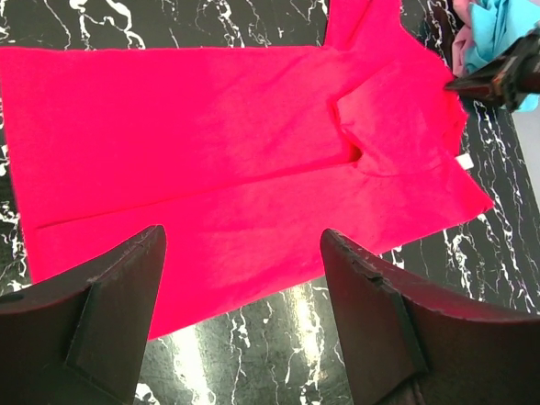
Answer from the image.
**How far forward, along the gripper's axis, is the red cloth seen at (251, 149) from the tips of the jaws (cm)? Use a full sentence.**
Along where the gripper points, the separation between its tips and the red cloth seen at (251, 149) is 25.3 centimetres.

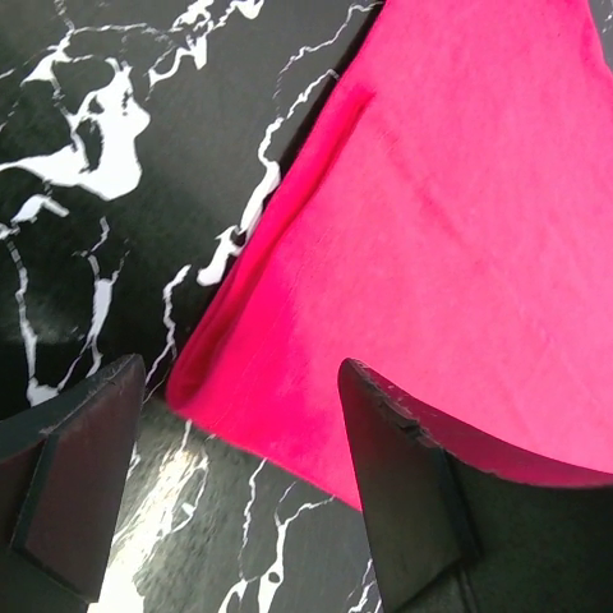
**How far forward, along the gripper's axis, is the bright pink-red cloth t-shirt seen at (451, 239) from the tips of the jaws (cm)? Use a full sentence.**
Along where the gripper points, the separation between its tips and the bright pink-red cloth t-shirt seen at (451, 239) is 10.1 centimetres.

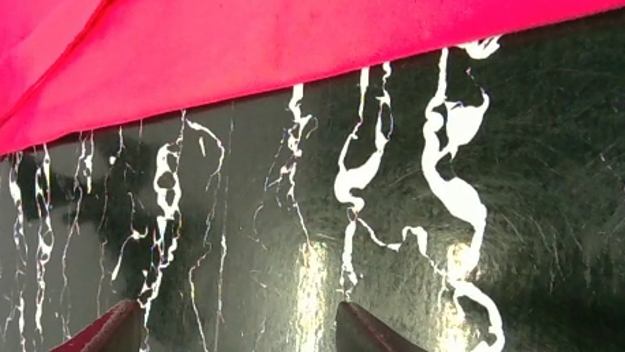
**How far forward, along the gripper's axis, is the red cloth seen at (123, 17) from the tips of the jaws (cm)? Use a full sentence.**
Along where the gripper points, the separation between its tips and the red cloth seen at (123, 17) is 24.8 centimetres.

